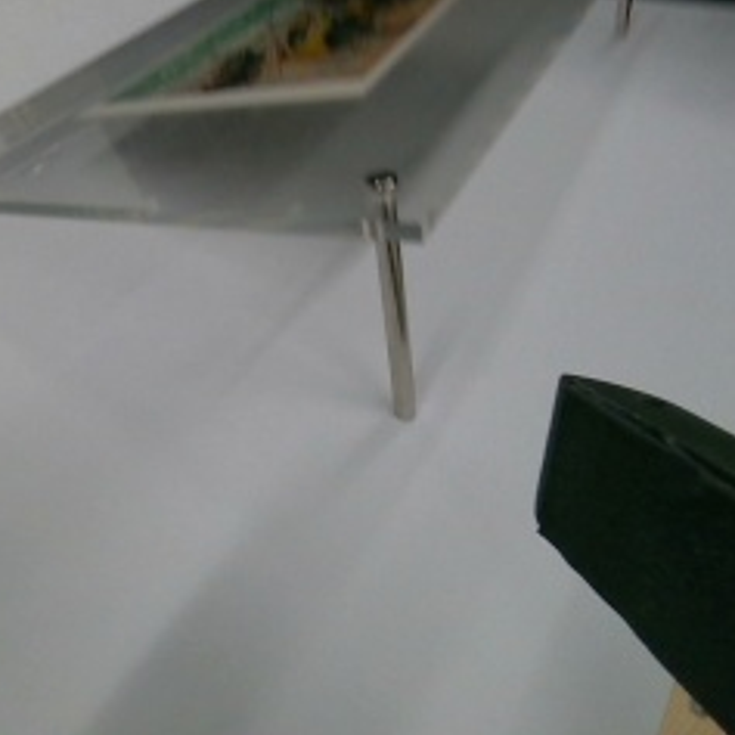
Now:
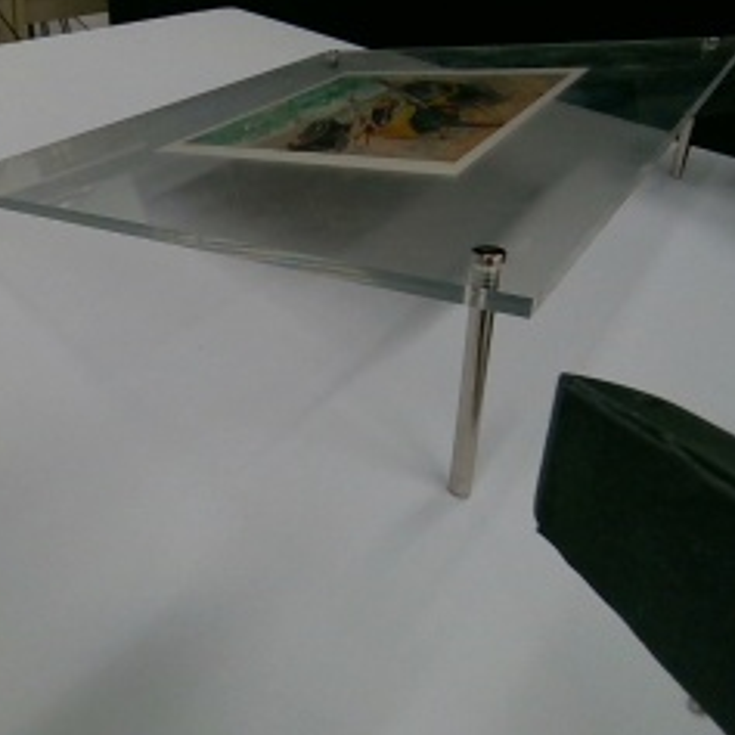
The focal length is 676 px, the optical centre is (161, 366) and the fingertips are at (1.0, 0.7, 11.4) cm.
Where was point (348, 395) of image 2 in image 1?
[291, 336]
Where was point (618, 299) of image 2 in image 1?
[557, 184]
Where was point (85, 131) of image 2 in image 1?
[6, 109]
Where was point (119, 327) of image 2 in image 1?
[63, 307]
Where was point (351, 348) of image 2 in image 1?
[290, 288]
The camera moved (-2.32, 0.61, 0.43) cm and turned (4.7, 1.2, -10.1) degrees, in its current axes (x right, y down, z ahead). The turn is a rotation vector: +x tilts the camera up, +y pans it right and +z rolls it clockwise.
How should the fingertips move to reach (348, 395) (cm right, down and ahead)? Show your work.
Same point in image 1: (291, 336)
Lens distortion: small
With the camera's turn undone = (291, 336) rotated by (-4.7, -1.2, 10.1) degrees = (275, 413)
Disparity in x = 275 - 348 = -73 px
Pixels from centre = 275 - 161 = 114 px
Depth = (focal length · move right - pixels from centre · move ahead) / disparity = (676 · (-2.32) - 114 · 0.43) / (-73) = (-1568.32 - 49.02) / (-73) = -1617.34 / (-73) = 22.2 cm
Right of the camera = (x - centre x) · depth / focal length = (348 - 161) · 22.2 / 676 = 6.1 cm
Down from the camera = (y - centre y) · depth / focal length = (395 - 366) · 22.2 / 676 = 1.0 cm
Offset = (right, down, depth) - fingertips = (6.1, 1.0, 22.2) - (1.0, 0.7, 11.4) = (5.1, 0.3, 10.8) cm
Would closing now pinch that exact spot? no
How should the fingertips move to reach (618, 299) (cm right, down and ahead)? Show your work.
Same point in image 1: (557, 184)
Lens distortion: small
With the camera's turn undone = (557, 184) rotated by (-4.7, -1.2, 10.1) degrees = (553, 312)
Disparity in x = 553 - 618 = -65 px
Pixels from centre = 553 - 161 = 392 px
Depth = (focal length · move right - pixels from centre · move ahead) / disparity = (676 · (-2.32) - 392 · 0.43) / (-65) = (-1568.32 - 168.56) / (-65) = -1736.88 / (-65) = 26.7 cm
Right of the camera ≈ 18.2 cm
Down from the camera ≈ -2.7 cm
Offset = (right, down, depth) - fingertips = (18.2, -2.7, 26.7) - (1.0, 0.7, 11.4) = (17.2, -3.4, 15.3) cm
Would closing now pinch that exact spot? no
